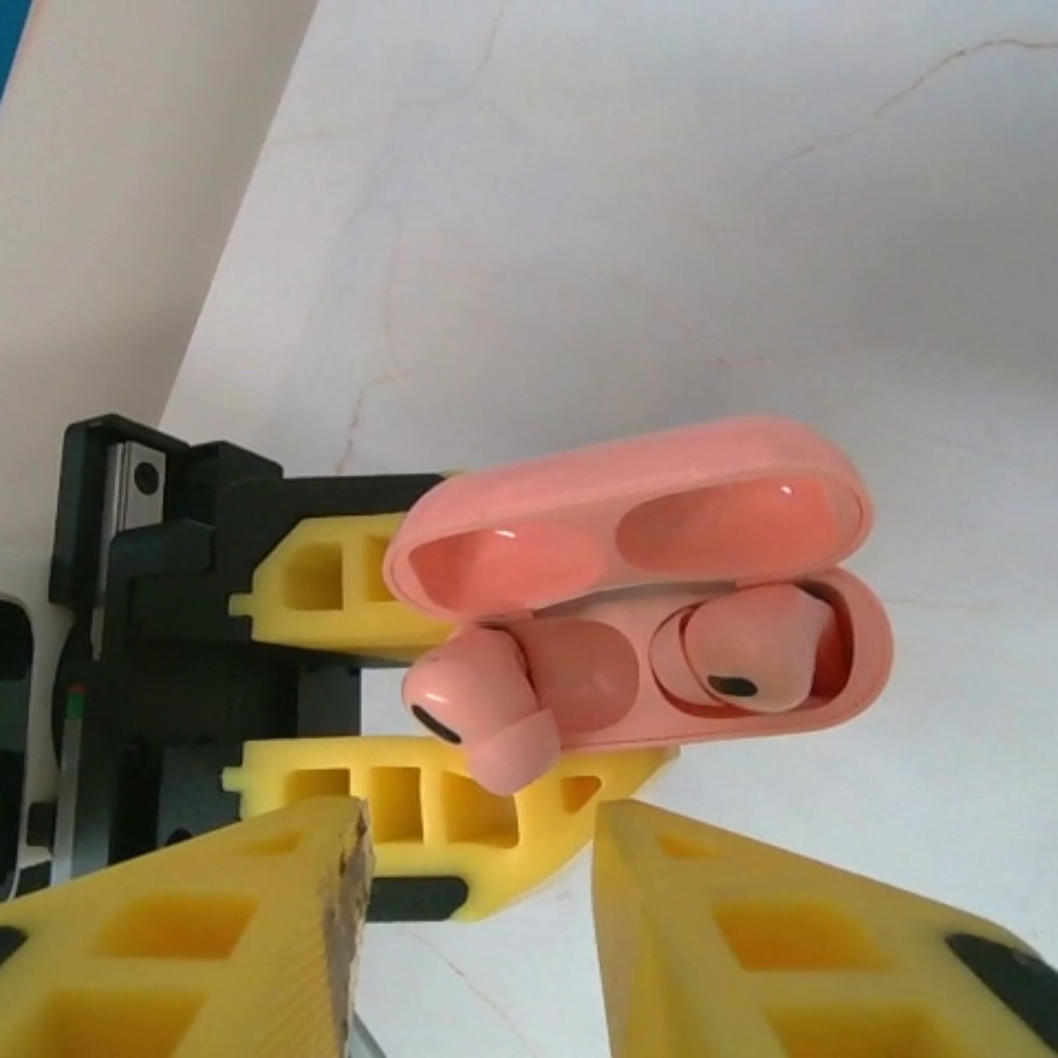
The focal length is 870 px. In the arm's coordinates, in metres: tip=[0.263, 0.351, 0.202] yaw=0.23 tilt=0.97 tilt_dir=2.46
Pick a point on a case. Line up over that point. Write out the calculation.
Case: pixel (825, 710)
Going straight down, the gripper lands at: (943, 788)
Offset right in the picture ≈ 0.031 m (measured in the arm's xy plane; from this camera angle, the point appears left of the landing spot)
Offset up in the picture ≈ 0.014 m
Picture right, in the arm's axes = (cos(yaw), sin(yaw)) = (cos(0.23), sin(0.23)) = (0.974, 0.228)
Picture up, in the arm's axes = (-sin(yaw), cos(yaw)) = (-0.228, 0.974)
Move = offset right × picture right + offset up × picture up = 0.031 × (0.974, 0.228) + 0.014 × (-0.228, 0.974) = (0.027, 0.021) m
Target = tip + move = (0.263, 0.351) + (0.027, 0.021) = (0.290, 0.372) m
Length of the move = √(0.027² + 0.021²) = 0.034 m
Lined up to begin with (within 0.02 m)? 0.034 ≥ 0.02, so no
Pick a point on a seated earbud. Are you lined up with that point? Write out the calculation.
Seated earbud: pixel (752, 644)
Going straight down, the gripper lands at: (943, 788)
Offset right in the picture ≈ 0.028 m (measured in the arm's xy plane; from this camera angle, the point appears left of the landing spot)
Offset up in the picture ≈ 0.020 m
Picture right, in the arm's axes = (cos(yaw), sin(yaw)) = (cos(0.23), sin(0.23)) = (0.974, 0.228)
Picture up, in the arm's axes = (-sin(yaw), cos(yaw)) = (-0.228, 0.974)
Move = offset right × picture right + offset up × picture up = 0.028 × (0.974, 0.228) + 0.020 × (-0.228, 0.974) = (0.023, 0.026) m
Target = tip + move = (0.263, 0.351) + (0.023, 0.026) = (0.286, 0.377) m
Length of the move = √(0.023² + 0.026²) = 0.035 m
Lined up (within 0.02 m)? 0.035 ≥ 0.02, so no
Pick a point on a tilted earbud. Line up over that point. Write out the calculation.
Tilted earbud: pixel (477, 706)
Going straight down, the gripper lands at: (943, 788)
Offset right in the picture ≈ -0.002 m
Offset up in the picture ≈ 0.015 m
Picture right, in the arm's axes = (cos(yaw), sin(yaw)) = (cos(0.23), sin(0.23)) = (0.974, 0.228)
Picture up, in the arm's axes = (-sin(yaw), cos(yaw)) = (-0.228, 0.974)
Move = offset right × picture right + offset up × picture up = -0.002 × (0.974, 0.228) + 0.015 × (-0.228, 0.974) = (-0.005, 0.014) m
Target = tip + move = (0.263, 0.351) + (-0.005, 0.014) = (0.258, 0.365) m
Length of the move = √((-0.005)² + 0.014²) = 0.015 m
Lined up to begin with (within 0.02 m)? 0.015 < 0.02, so yes
